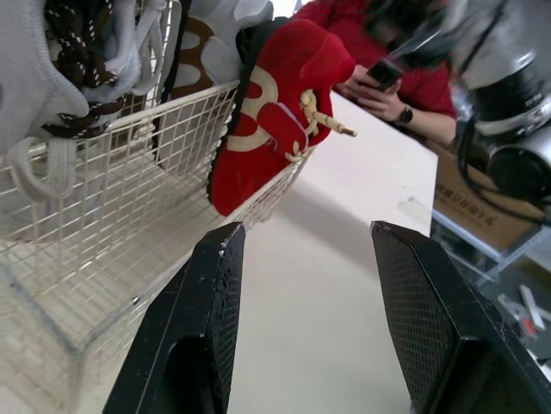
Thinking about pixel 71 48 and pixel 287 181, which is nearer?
pixel 71 48

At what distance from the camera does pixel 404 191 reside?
540 mm

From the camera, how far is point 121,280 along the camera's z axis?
247 millimetres

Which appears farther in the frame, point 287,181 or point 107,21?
point 287,181

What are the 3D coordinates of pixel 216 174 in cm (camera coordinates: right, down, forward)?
(-4.8, -2.6, 26.9)

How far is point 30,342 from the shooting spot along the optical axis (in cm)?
18.2

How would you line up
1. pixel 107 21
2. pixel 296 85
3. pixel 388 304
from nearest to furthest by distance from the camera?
pixel 388 304 → pixel 107 21 → pixel 296 85

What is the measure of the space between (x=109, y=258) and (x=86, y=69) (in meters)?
0.165

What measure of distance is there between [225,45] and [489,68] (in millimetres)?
240

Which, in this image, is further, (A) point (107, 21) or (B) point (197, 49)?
(B) point (197, 49)

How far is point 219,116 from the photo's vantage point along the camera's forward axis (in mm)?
276

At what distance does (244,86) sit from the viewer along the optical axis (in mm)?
239

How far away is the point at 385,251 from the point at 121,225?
9.39 inches

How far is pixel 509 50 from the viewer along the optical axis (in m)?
0.294

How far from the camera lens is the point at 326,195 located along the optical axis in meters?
0.439

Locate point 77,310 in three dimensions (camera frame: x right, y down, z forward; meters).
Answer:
(-0.130, 0.068, 0.219)

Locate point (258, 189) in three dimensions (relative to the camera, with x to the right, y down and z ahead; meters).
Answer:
(-0.014, -0.014, 0.264)

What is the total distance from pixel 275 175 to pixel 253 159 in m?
0.020

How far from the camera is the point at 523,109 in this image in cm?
31.3

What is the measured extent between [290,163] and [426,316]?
7.86 inches

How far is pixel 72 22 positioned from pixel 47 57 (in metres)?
0.016

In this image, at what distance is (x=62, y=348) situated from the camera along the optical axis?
0.122 meters

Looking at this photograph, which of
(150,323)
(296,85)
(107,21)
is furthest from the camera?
(296,85)
